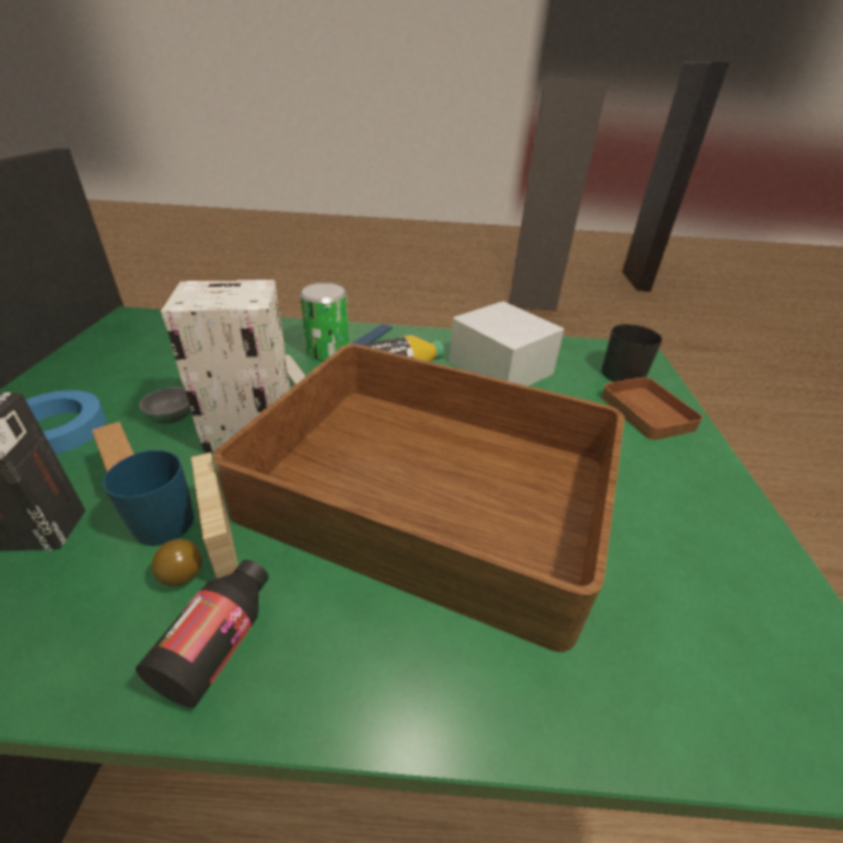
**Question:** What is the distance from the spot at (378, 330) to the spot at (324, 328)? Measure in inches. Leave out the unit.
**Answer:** 6.1

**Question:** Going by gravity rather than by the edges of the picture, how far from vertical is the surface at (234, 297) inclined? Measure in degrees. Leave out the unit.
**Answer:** 90

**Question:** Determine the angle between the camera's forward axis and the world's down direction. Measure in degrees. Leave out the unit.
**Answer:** 53

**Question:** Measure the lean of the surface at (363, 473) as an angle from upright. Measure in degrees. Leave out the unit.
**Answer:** 90

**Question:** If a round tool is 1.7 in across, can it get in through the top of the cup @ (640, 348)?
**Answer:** yes

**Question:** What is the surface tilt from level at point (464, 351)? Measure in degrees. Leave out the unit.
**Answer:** 90

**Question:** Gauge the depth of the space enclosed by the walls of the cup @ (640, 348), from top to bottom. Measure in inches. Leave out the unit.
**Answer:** 2.8

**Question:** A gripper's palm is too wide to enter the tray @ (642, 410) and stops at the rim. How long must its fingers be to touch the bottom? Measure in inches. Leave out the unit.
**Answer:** 0.8

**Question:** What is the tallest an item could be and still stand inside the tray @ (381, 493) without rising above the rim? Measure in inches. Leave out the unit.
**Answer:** 3.1

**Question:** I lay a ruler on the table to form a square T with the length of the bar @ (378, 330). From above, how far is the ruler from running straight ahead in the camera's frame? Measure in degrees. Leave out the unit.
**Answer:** 60

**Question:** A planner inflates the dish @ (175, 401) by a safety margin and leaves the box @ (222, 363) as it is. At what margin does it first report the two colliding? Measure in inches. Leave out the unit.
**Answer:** 1.2

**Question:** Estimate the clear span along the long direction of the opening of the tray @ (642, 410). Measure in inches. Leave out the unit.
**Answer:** 4.6

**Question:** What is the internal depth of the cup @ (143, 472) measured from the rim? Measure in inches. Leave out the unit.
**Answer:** 2.7

